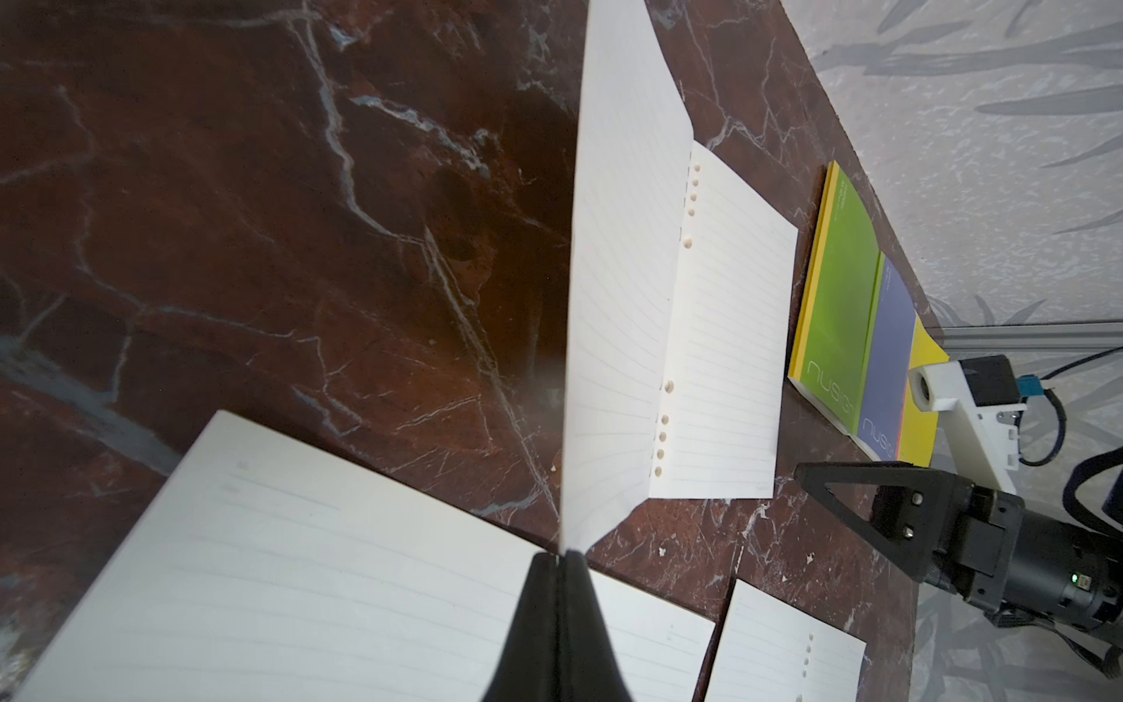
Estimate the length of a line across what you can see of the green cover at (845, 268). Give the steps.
Physical size ≈ 20.9 cm
Edge pixels: (827, 406), (856, 193)
Apparent size = √((856 - 827)² + (406 - 193)²) = 215 px
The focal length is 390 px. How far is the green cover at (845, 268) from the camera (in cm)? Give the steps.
Distance from the camera = focal length × physical size / apparent size = 390 × 20.9 / 215 = 37.9 cm
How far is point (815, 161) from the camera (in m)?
0.369
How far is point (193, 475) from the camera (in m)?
0.114
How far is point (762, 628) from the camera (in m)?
0.307
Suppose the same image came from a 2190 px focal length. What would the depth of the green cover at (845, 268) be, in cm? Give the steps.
Distance from the camera = focal length × physical size / apparent size = 2190 × 20.9 / 215 = 212.9 cm
